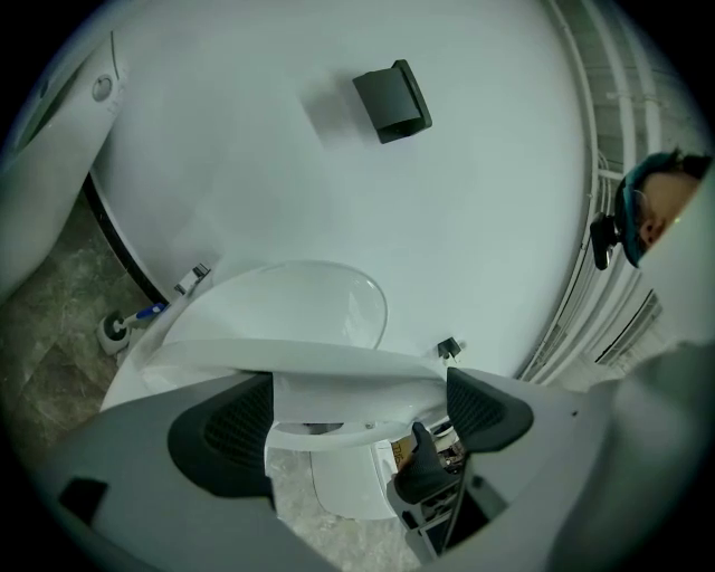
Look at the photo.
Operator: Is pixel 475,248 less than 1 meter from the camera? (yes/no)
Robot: Yes.
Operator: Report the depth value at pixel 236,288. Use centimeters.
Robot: 20.2 centimeters.
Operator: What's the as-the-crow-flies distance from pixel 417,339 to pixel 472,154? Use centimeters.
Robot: 83.9 centimeters.
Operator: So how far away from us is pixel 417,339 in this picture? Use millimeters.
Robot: 844 millimeters.
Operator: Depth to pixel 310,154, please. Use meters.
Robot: 0.356 meters.
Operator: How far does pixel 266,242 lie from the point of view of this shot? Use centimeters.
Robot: 45.1 centimeters.
